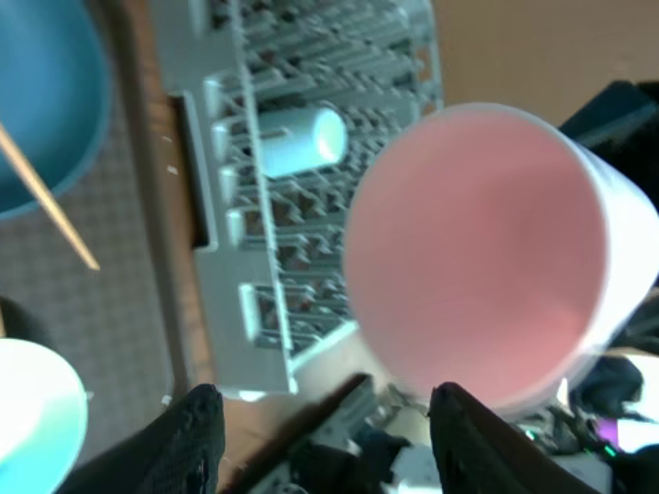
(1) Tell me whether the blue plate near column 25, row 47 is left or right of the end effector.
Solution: Left
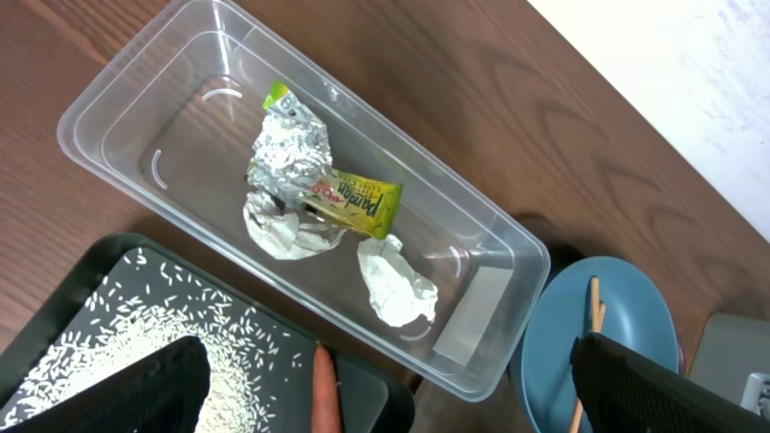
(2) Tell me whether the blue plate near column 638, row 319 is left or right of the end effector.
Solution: Right
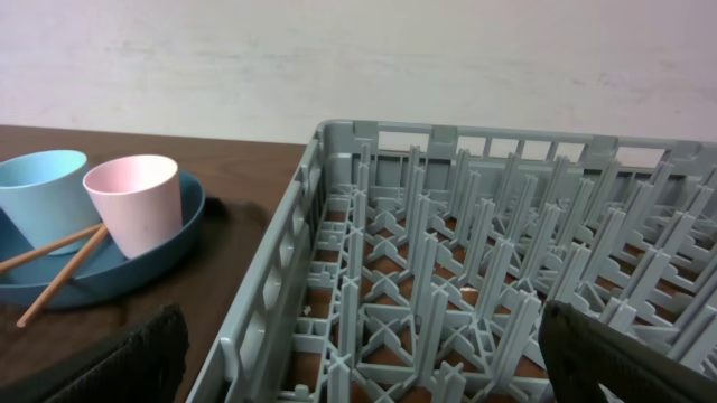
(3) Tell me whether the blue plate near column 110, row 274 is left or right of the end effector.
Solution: Left
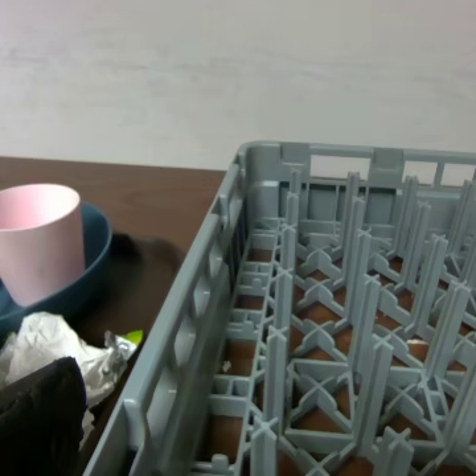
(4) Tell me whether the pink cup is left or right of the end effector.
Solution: Left
